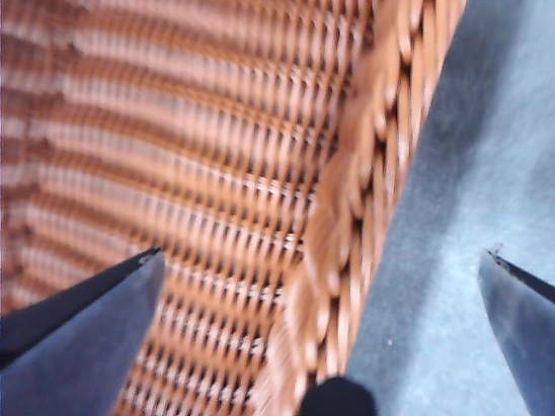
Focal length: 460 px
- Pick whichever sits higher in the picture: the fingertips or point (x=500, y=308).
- The fingertips.
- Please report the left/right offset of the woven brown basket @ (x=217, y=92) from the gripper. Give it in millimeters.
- Left: 48 mm.
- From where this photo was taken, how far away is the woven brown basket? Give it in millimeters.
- About 190 mm.
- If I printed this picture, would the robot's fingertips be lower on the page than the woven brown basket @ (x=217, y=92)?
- Yes.
